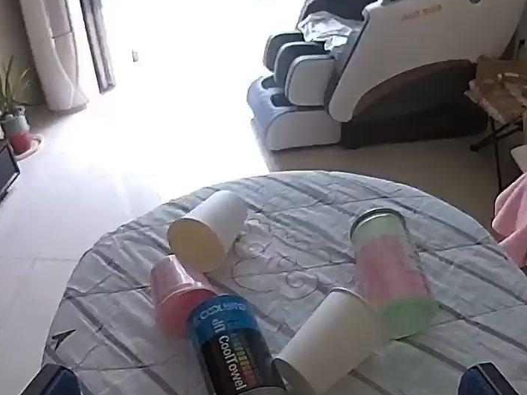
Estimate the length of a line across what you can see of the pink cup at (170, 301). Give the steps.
Real size ≈ 5.9 cm
Endpoints: (156, 321), (190, 273)
Size in pixels = √((190 - 156)² + (321 - 273)²) = 59 px
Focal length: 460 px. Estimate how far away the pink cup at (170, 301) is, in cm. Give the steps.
Distance = focal length · real size / size in pixels = 460 · 5.9 / 59 = 46.0 cm
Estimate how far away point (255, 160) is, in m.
2.049
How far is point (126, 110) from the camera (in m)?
2.522
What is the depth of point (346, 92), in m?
1.804
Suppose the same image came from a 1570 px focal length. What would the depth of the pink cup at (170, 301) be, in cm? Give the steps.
Distance = focal length · real size / size in pixels = 1570 · 5.9 / 59 = 157.0 cm
